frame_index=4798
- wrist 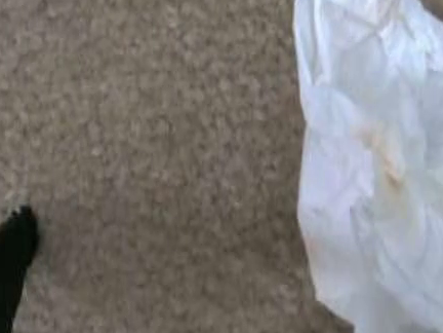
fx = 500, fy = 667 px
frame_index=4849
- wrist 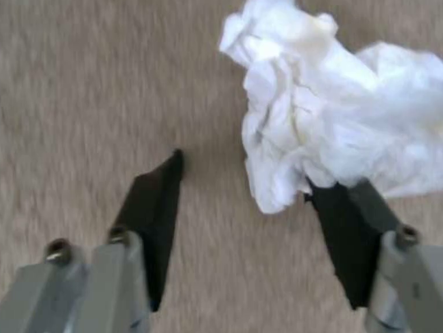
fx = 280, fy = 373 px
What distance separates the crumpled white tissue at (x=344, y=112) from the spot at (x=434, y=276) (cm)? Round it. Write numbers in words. Five centimetres
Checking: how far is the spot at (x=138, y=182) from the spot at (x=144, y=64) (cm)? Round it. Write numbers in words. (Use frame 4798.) Two centimetres
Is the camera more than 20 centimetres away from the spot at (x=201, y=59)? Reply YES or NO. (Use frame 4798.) NO
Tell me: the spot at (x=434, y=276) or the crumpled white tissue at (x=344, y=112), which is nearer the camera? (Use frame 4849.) The spot at (x=434, y=276)
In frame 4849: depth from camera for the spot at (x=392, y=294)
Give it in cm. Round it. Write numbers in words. Eight centimetres
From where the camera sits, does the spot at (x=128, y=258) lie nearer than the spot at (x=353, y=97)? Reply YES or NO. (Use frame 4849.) YES
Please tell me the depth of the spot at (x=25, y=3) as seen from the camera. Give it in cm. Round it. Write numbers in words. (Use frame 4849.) Thirteen centimetres
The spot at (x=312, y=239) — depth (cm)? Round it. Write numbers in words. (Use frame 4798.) Eleven centimetres
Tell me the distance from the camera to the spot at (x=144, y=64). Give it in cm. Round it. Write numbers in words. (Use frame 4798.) Twelve centimetres
